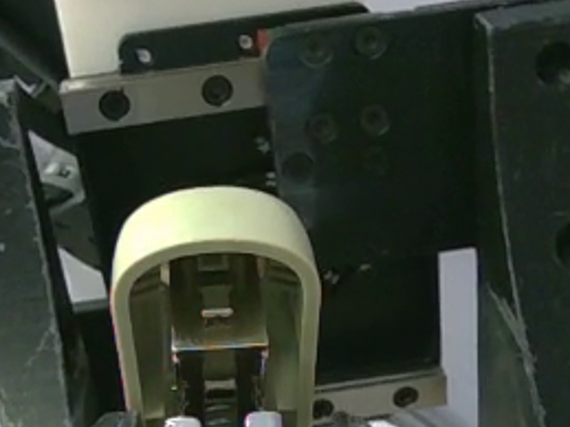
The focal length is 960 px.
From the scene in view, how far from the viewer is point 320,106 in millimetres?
182

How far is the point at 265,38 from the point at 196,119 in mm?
23

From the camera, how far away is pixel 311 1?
191 millimetres

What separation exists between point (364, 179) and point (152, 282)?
0.214ft

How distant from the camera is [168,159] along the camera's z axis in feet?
0.656

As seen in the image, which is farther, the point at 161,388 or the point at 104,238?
the point at 104,238

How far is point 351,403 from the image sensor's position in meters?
0.214

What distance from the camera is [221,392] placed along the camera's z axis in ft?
0.479

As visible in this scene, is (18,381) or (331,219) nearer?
(18,381)

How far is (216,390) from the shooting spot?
0.480 ft

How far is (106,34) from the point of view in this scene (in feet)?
0.629

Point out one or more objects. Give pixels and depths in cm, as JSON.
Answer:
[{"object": "green stapler", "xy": [212, 221], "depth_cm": 12.8}]

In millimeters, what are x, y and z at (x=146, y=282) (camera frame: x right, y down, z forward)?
(-19, 10, 133)

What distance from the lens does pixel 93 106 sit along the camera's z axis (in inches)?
7.31

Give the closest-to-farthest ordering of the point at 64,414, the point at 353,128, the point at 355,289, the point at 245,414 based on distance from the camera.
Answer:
the point at 245,414, the point at 64,414, the point at 353,128, the point at 355,289

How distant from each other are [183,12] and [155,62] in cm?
1.2

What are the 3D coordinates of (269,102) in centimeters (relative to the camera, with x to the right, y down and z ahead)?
(-0.3, -2.0, 18.1)

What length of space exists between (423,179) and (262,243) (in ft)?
0.232
